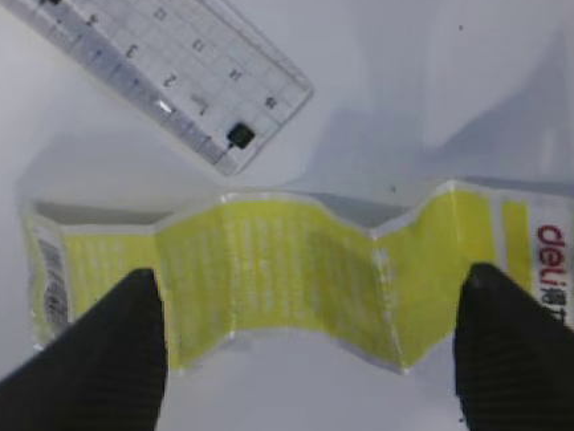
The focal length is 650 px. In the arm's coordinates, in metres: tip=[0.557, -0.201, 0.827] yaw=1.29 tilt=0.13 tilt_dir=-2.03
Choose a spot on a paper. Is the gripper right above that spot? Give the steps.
Paper: pixel (284, 260)
Spot straight below the gripper: (318, 216)
Error right in the image ≈ -0.008 m
Error up in the image ≈ -0.014 m
Image right, in the arm's axes = (cos(yaw), sin(yaw)) = (cos(1.29), sin(1.29)) = (0.277, 0.961)
Image up, in the arm's axes = (-sin(yaw), cos(yaw)) = (-0.961, 0.277)
Move = error right * image right + error up * image up = -0.008 * (0.277, 0.961) + (-0.014) * (-0.961, 0.277) = (0.011, -0.012) m
New position = tip + move = (0.557, -0.201) + (0.011, -0.012) = (0.568, -0.213) m
Length of the move = sqrt(0.011^2 + (-0.012)^2) = 0.016 m
Lined up (within 0.02 m)? 0.016 < 0.02, so yes
